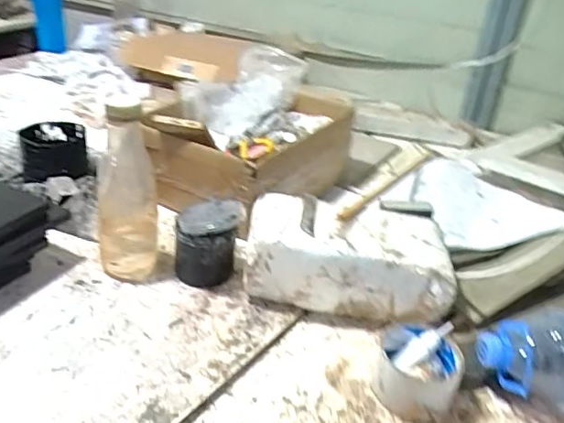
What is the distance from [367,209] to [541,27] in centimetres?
66.7

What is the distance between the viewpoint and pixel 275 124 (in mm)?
917

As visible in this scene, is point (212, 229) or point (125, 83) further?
point (125, 83)

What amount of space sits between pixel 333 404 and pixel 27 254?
428 mm

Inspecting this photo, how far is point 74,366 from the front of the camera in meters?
0.547

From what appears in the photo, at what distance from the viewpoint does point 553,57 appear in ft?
3.761

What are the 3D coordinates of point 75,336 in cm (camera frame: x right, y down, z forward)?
(-23.0, 13.9, 58.6)

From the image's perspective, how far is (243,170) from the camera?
740mm

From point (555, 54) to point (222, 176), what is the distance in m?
0.804

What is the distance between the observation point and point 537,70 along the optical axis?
1.173m

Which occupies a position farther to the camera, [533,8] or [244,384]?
[533,8]

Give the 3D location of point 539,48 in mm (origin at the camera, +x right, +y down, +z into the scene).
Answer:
(528, -335, 1129)

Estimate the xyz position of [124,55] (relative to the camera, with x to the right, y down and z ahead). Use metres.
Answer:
(-0.551, -0.548, 1.852)

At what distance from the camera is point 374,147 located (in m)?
1.213

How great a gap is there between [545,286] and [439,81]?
0.698m

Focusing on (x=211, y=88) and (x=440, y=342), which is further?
(x=211, y=88)

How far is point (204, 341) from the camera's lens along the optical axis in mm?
604

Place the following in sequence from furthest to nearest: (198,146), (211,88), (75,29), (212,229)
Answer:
(75,29)
(211,88)
(198,146)
(212,229)

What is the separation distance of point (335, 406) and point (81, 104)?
103.0 cm

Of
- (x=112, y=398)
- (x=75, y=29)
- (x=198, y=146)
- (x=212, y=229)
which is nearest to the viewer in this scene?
(x=112, y=398)

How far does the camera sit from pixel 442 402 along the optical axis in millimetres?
533

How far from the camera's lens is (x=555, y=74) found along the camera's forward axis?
118.2 centimetres

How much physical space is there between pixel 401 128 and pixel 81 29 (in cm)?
199.9
